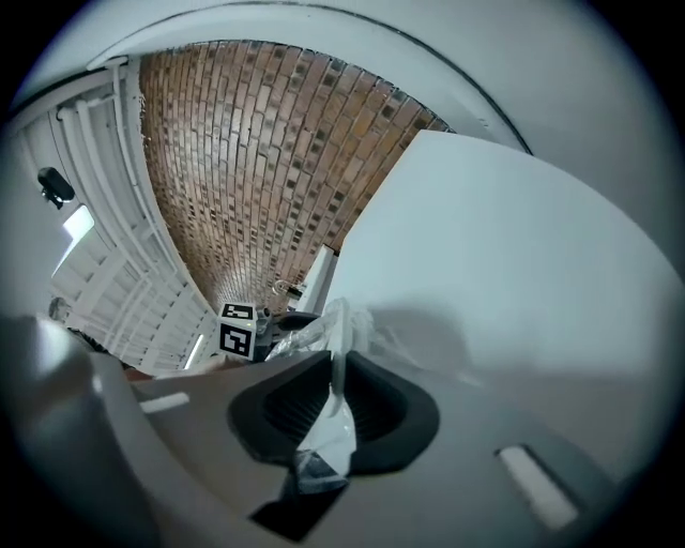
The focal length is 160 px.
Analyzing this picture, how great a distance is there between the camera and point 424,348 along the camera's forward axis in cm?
13.5

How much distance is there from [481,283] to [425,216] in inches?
5.97

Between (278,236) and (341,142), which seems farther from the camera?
(278,236)

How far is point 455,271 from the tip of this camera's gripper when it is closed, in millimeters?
130

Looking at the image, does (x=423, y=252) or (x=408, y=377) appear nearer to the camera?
(x=408, y=377)

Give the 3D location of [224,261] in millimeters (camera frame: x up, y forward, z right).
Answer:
(94, 1410, -1161)

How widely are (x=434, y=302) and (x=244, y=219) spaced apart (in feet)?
3.82

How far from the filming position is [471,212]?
0.14m

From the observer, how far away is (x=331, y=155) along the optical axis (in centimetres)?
60.3

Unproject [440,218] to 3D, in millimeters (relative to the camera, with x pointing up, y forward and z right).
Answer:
(68, 186, 131)

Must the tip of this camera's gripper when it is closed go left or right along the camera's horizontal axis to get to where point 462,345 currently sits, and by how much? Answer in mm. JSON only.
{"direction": "right", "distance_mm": 98}

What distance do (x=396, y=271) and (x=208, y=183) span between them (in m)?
1.20

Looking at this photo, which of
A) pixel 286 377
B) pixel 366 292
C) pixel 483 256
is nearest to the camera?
pixel 286 377

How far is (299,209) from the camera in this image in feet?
2.76

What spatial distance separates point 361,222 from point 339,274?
23.9 cm

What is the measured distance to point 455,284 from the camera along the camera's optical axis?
0.421ft

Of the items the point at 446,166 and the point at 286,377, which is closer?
the point at 286,377

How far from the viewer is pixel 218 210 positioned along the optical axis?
0.93 meters

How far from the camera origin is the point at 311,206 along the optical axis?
2.669 feet

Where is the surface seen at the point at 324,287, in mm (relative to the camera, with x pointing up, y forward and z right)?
(-87, 860, -84)

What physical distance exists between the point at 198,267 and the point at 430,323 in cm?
240.6

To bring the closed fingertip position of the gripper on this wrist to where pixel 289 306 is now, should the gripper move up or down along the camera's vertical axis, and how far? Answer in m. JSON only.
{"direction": "down", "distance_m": 0.304}

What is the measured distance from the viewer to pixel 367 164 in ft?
1.98

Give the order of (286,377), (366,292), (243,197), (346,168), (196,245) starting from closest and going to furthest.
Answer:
(286,377) < (366,292) < (346,168) < (243,197) < (196,245)

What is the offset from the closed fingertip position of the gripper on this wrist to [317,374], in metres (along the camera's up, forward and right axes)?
(-0.011, -0.016, -0.007)

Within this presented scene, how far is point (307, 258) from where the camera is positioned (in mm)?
1137

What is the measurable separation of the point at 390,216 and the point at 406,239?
0.444ft
